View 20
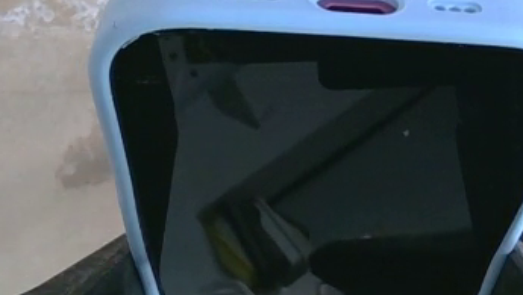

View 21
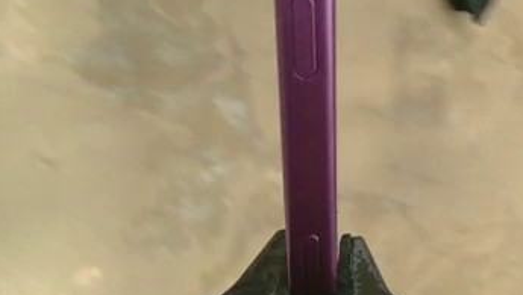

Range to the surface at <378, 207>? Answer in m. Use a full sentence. In this image, the depth of the surface at <378, 207> is roughly 0.439 m.
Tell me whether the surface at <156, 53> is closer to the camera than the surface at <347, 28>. yes
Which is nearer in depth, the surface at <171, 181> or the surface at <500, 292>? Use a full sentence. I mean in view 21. The surface at <171, 181> and the surface at <500, 292> differ in depth, and the closer of them is the surface at <171, 181>.
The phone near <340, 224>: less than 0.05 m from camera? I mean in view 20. no
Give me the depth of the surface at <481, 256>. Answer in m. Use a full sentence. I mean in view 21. Measured from the camera, the surface at <481, 256> is 0.539 m away.
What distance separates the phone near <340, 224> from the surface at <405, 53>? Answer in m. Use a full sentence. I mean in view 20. The direct distance between the phone near <340, 224> and the surface at <405, 53> works out to 0.042 m.
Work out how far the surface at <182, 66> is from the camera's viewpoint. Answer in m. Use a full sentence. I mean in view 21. Along the camera's viewing axis, the surface at <182, 66> is 0.329 m out.
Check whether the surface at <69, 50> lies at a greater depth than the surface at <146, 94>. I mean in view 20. yes
